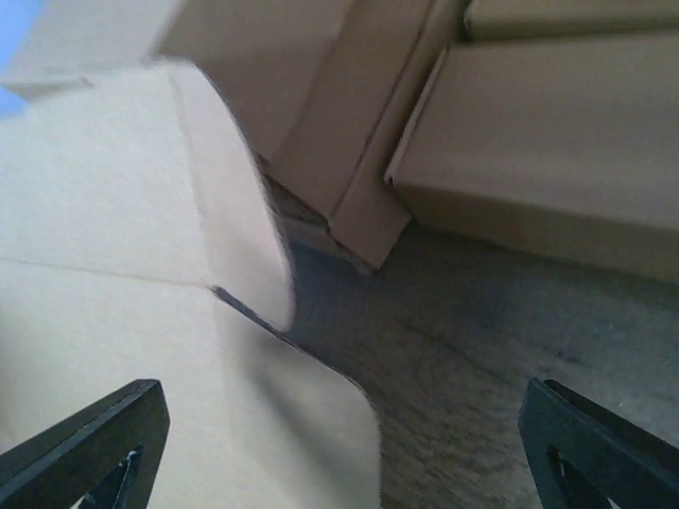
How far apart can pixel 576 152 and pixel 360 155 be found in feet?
0.347

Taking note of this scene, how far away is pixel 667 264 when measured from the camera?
0.581 feet

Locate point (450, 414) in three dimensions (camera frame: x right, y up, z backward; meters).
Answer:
(0.061, -0.086, -0.221)

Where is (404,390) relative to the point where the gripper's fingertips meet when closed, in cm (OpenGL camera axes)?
(3.7, -4.5, -14.4)

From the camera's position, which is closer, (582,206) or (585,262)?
(582,206)

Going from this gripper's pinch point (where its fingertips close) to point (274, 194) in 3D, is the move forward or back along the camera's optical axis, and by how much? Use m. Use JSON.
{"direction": "forward", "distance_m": 0.116}

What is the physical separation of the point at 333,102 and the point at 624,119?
13.0 centimetres

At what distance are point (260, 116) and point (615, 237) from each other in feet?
0.518

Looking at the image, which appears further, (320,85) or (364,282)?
(364,282)

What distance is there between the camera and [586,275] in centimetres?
21.0

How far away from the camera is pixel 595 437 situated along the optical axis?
2.63 inches

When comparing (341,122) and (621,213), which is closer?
(621,213)

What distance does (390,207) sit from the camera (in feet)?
0.851

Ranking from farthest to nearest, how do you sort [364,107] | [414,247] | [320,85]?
[414,247] → [364,107] → [320,85]

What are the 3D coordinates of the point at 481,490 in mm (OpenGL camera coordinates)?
(70, -116, -201)

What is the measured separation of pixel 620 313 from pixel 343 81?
17.6 cm

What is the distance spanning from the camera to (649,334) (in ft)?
0.614

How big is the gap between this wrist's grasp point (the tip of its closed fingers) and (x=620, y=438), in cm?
5.3

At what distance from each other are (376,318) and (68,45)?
217 millimetres

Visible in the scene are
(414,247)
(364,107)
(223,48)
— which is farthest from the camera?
(414,247)

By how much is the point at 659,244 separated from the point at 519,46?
0.402 feet

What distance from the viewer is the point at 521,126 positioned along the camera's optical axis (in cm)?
20.1

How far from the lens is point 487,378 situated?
0.218 meters

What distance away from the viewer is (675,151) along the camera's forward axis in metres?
0.161

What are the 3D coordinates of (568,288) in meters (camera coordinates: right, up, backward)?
(0.119, -0.018, -0.212)

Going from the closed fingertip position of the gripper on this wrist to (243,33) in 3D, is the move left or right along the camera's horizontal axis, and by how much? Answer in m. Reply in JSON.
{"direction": "left", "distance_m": 0.037}

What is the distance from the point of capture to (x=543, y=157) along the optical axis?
18.9cm
